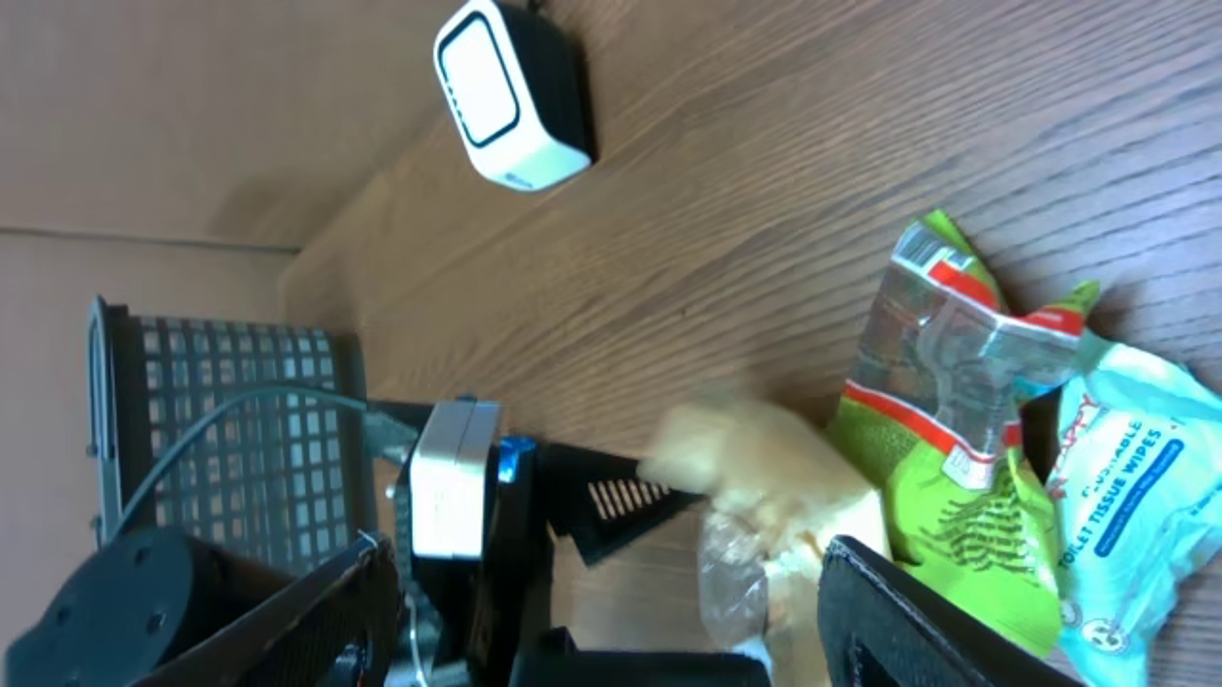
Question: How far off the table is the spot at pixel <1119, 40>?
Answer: 0.0 centimetres.

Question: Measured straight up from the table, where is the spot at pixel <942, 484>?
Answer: 6.0 centimetres.

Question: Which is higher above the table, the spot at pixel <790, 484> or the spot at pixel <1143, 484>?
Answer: The spot at pixel <790, 484>.

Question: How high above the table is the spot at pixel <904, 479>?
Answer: 5.2 centimetres.

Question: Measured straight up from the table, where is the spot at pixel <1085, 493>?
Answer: 4.3 centimetres.

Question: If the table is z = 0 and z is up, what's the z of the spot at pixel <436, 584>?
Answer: 22.0 centimetres.

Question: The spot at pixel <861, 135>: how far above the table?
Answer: 0.0 centimetres.

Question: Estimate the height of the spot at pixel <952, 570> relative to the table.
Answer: 4.9 centimetres.

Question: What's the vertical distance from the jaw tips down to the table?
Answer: 26.2 centimetres.

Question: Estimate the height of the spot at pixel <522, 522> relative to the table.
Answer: 17.9 centimetres.

